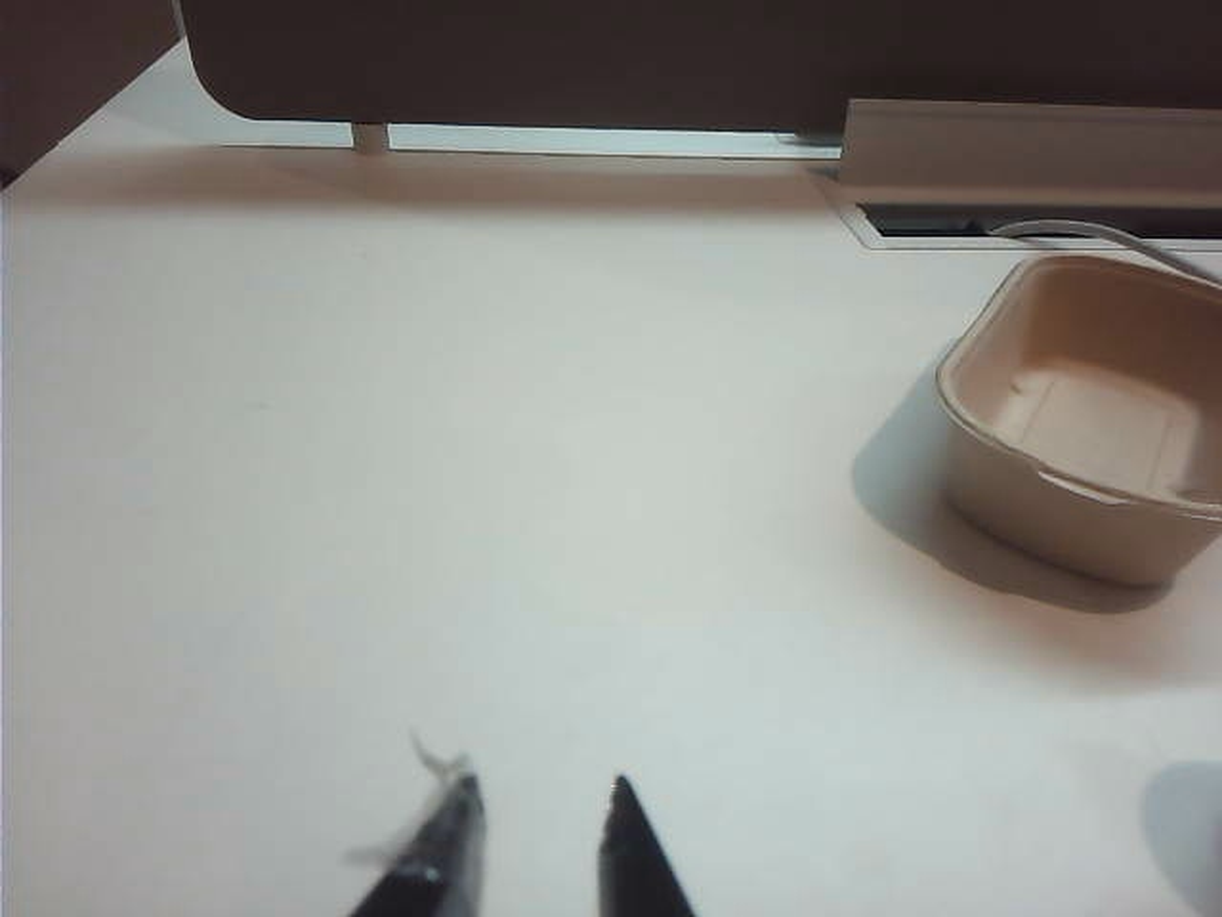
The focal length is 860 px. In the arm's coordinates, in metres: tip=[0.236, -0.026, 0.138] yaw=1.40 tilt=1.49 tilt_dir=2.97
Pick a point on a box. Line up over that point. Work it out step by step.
Box: pixel (1093, 425)
Going straight down, the gripper lands: below the image
Offset right in the image ≈ 0.208 m
Offset up in the image ≈ 0.264 m
Image right, in the arm's axes = (cos(yaw), sin(yaw)) = (cos(1.40), sin(1.40)) = (0.170, 0.985)
Image up, in the arm's axes = (-sin(yaw), cos(yaw)) = (-0.985, 0.170)
Move = offset right × image right + offset up × image up = 0.208 × (0.170, 0.985) + 0.264 × (-0.985, 0.170) = (-0.225, 0.250) m
Target = tip + move = (0.236, -0.026) + (-0.225, 0.250) = (0.011, 0.224) m
Distance to move = √((-0.225)² + 0.250²) = 0.336 m
Already lined up (within 0.02 m)? 0.336 ≥ 0.02, so no
